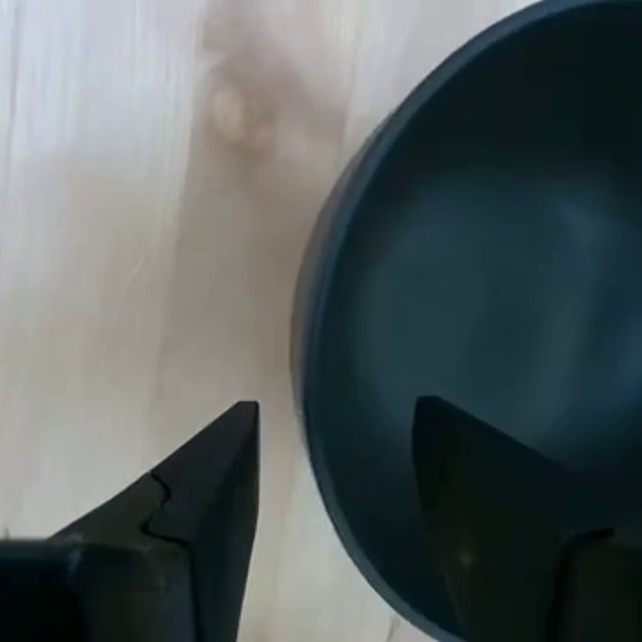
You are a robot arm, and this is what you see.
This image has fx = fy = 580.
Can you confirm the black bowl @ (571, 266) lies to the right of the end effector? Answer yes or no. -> Yes.
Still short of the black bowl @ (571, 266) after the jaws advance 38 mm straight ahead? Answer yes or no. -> Yes.
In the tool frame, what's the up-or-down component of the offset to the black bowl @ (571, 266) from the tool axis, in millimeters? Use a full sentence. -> The TCP, moving up or down in the tool frame to center on the black bowl @ (571, 266), needs to go 10 mm up.
